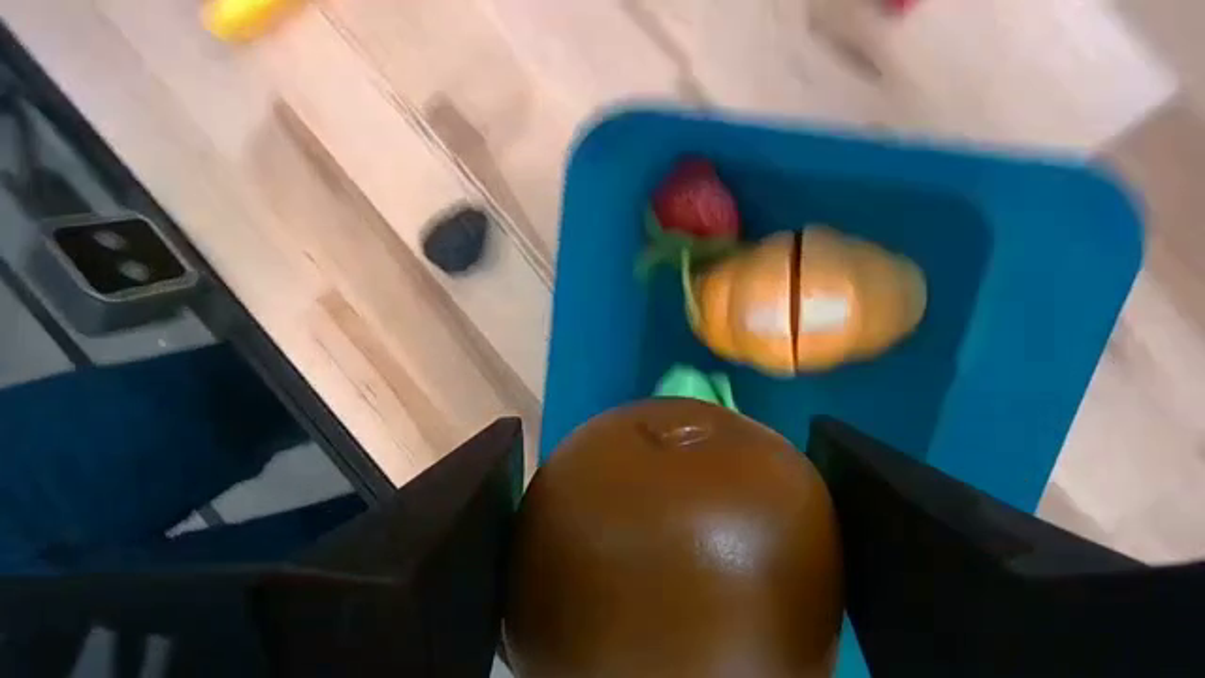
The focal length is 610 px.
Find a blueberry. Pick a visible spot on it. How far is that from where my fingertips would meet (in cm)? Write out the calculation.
Where the fingertips would meet: pixel (674, 443), depth ~ 10.9 cm
Blueberry: pixel (454, 242), depth ~ 22.7 cm
Ahead = object depth - fingertip depth = 22.7 - 10.9 = 11.8 cm
Right of the fingertips ~ -7.0 cm
Down from the fingertips ~ -5.5 cm
Distance = sqrt(ahead**2 + right**2 + down**2) = sqrt(11.8**2 + (-7.0)**2 + (-5.5)**2) = 14.8 cm
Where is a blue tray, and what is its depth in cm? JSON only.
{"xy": [1019, 226], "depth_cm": 18.0}
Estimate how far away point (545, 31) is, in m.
0.212
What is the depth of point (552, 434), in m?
0.181
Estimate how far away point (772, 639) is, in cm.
7.2
